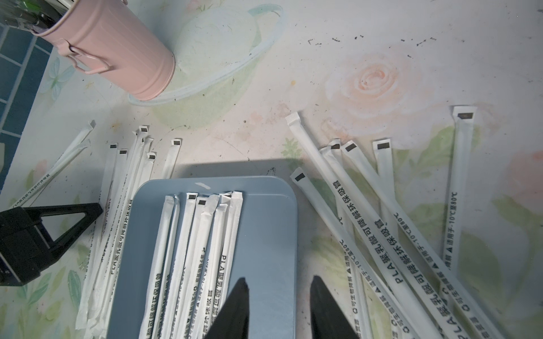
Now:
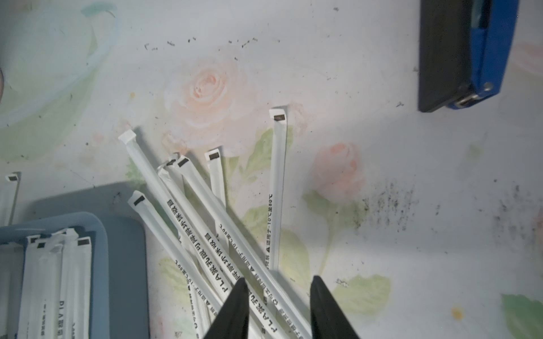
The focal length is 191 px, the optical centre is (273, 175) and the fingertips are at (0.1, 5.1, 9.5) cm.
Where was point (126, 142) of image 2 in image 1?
[288, 123]
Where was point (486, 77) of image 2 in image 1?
out of view
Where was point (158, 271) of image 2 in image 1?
[309, 248]
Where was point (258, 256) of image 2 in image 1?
[437, 254]
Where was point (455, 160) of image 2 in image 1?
out of view
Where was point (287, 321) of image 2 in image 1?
[482, 333]
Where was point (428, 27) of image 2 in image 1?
out of view
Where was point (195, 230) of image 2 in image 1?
[365, 214]
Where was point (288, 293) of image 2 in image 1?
[478, 302]
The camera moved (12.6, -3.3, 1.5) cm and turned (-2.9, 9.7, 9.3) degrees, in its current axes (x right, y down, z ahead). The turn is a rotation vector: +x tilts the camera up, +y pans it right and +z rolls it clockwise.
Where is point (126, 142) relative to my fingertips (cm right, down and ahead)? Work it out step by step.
Match in image 1: (288, 123)
Lens distortion: small
With the camera's turn undone = (288, 123) rotated by (2.9, -9.7, -9.3) degrees = (246, 113)
Disparity in x = 246 − 126 = 120 px
Pixels from centre = 246 − 273 = -27 px
Depth = (focal length × move right − pixels from centre × move ahead) / disparity = (191 × 12.6 − (-27) × 1.5) / 120 = (2406.6 − (-40.5)) / 120 = 2447.1 / 120 = 20.4 cm
Right of the camera ≈ -15.8 cm
Down from the camera ≈ -3.3 cm
Offset = (right, down, depth) − fingertips = (-15.8, -3.3, 20.4) − (0.1, 5.1, 9.5) = (-15.9, -8.4, 10.9) cm
Between the fingers? no
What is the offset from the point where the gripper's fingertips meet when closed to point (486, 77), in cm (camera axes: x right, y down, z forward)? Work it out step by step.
Match in image 1: out of view, so can't triangulate
Depth ≈ 13.3 cm
Right of the camera ≈ 14.9 cm
Down from the camera ≈ -6.4 cm
Offset = (right, down, depth) − fingertips = (14.9, -6.4, 13.3) − (0.1, 5.1, 9.5) = (14.8, -11.5, 3.8) cm
Between the fingers? no
